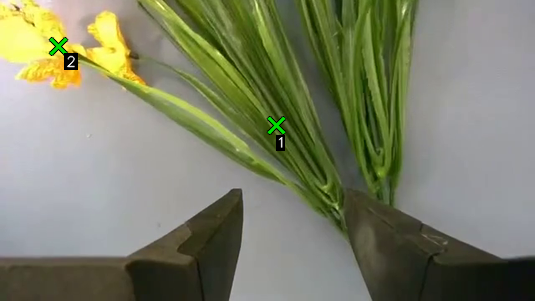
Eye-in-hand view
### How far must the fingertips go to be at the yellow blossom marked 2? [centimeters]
13.7 centimeters.

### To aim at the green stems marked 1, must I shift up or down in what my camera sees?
Up.

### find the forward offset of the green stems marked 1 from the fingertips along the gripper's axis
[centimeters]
1.3 centimeters.

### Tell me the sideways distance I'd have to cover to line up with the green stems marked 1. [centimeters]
Left 0.8 centimeters.

